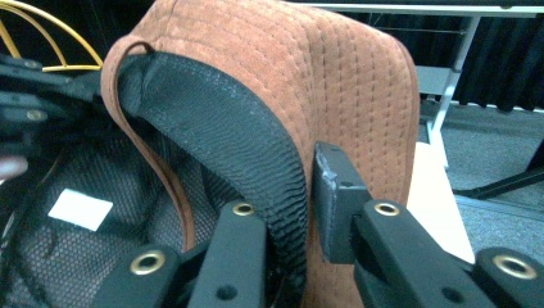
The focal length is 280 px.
> Depth of the spot at pixel (525,84) from the viewer? Round it. Use a full sentence.
The camera's distance to the spot at pixel (525,84) comes out to 181 centimeters.
> distance from camera to the spot at pixel (508,117)? Round it. Use a full sentence.
The estimated depth of the spot at pixel (508,117) from the camera is 185 centimeters.
> Compare the depth of the spot at pixel (335,238) and the spot at pixel (84,107); which is closer to the camera? Use a full sentence.
Looking at the spot at pixel (335,238) and the spot at pixel (84,107), what sits nearer the lens is the spot at pixel (335,238).
> Which object has the greater depth, the spot at pixel (338,211) or the spot at pixel (356,122)? Use a full sentence.
In this photo, of the spot at pixel (338,211) and the spot at pixel (356,122), the more distant one is the spot at pixel (356,122).
> Depth of the spot at pixel (495,229) from the viewer? Round it. Use a full sentence.
The depth of the spot at pixel (495,229) is 109 centimeters.
> Find the distance between the spot at pixel (356,122) and the spot at pixel (338,211). Round it. Use a full sentence.
The estimated distance from the spot at pixel (338,211) to the spot at pixel (356,122) is 8 centimeters.
